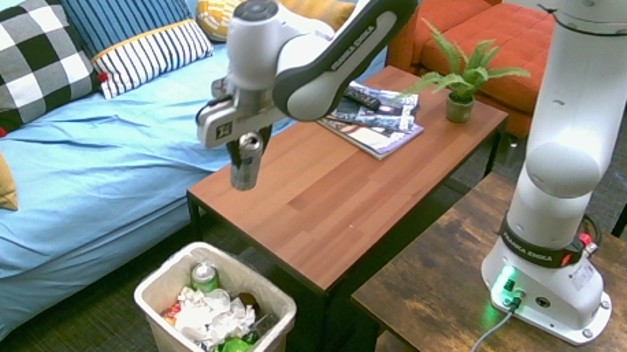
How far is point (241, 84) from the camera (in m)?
0.900
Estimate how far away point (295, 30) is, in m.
0.847
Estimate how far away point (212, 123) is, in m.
0.926
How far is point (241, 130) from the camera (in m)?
0.982
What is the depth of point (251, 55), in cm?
85.2
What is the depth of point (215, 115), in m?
0.919
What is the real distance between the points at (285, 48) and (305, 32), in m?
0.041
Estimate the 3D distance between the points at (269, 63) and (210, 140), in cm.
18.2
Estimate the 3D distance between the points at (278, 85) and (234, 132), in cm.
20.4
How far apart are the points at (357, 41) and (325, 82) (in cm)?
7.8
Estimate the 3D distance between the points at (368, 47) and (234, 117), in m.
0.303
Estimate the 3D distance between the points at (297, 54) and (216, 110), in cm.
18.8
